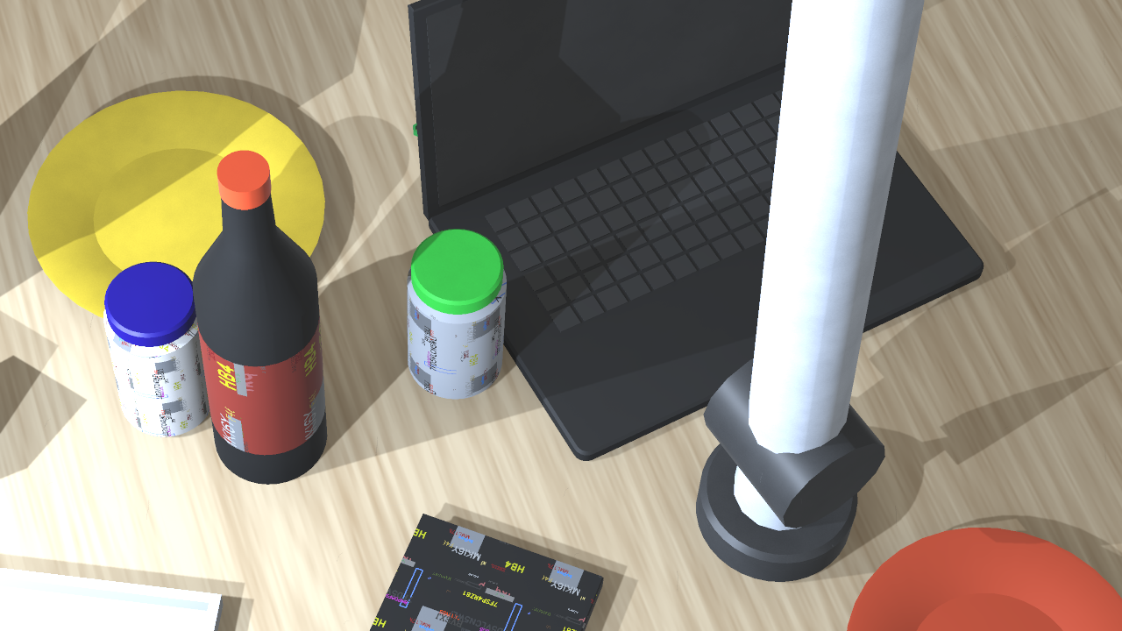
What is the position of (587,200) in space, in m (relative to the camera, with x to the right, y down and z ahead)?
(0.019, -0.083, 1.709)

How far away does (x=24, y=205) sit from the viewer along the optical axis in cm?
169.8

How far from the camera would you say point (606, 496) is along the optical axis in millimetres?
1592

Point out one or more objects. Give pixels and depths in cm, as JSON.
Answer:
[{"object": "plate", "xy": [159, 187], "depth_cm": 170.7}, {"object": "laptop", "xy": [632, 194], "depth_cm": 171.4}]

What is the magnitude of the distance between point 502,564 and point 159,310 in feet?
0.907

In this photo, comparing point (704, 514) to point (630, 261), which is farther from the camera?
point (630, 261)

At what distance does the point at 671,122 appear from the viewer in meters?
1.753

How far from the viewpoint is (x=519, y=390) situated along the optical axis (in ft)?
5.362

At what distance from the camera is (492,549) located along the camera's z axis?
5.088 feet

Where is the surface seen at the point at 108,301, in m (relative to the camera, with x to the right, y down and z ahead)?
(-0.288, -0.009, 1.505)

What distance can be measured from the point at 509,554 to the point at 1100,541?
0.399 metres

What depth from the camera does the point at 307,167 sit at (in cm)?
171.1

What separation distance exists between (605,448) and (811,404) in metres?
0.234

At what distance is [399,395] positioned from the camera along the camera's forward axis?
1627 mm

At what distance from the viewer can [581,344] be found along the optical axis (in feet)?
5.390

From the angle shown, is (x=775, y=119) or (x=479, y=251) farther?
(x=775, y=119)

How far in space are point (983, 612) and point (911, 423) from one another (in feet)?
0.488
